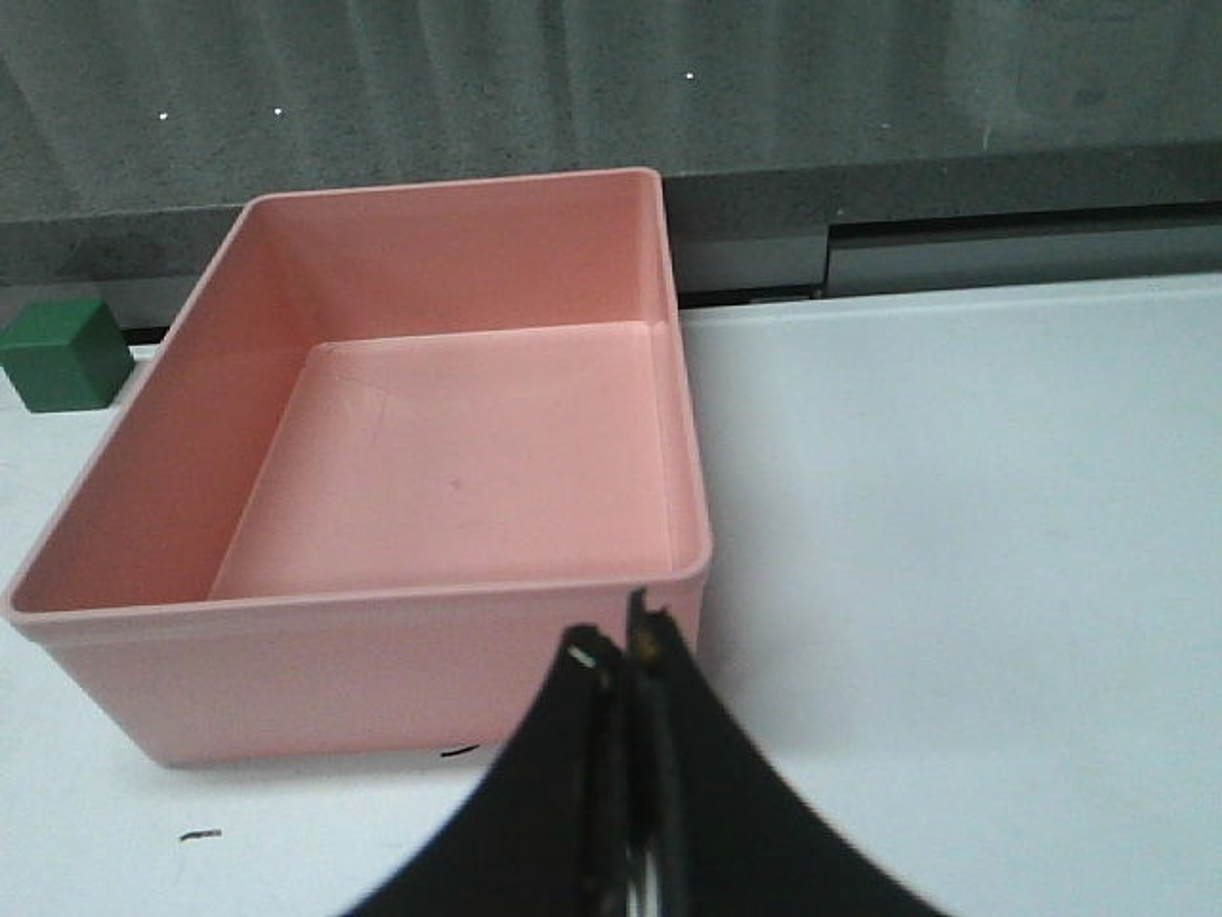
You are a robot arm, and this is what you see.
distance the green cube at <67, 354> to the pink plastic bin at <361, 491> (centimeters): 20.3
